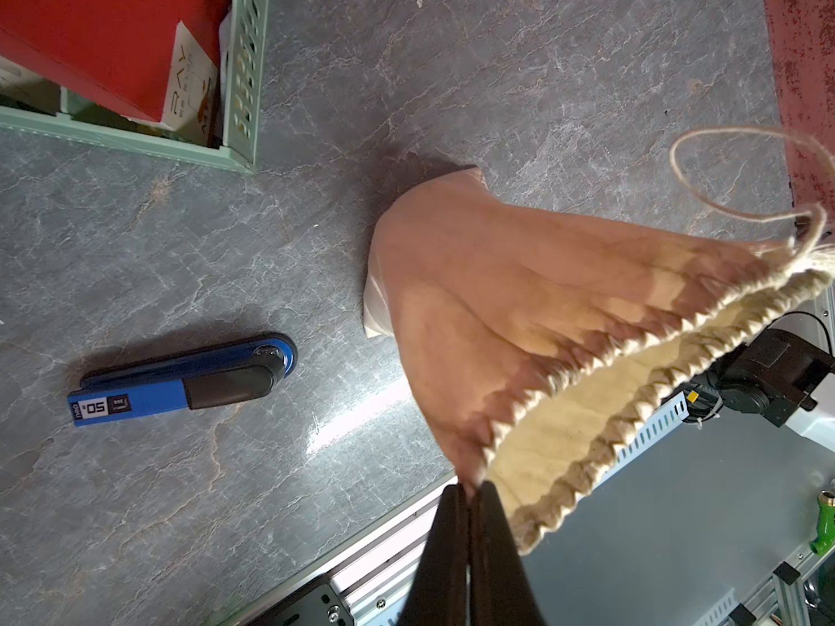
can u tell if the blue stapler seen at 231,373 is left or right of gripper
left
Approach-axis distance from fingertips to the blue stapler seen at 231,373, please. Answer in cm. Roughly is fine. Spell it out.
seventeen centimetres
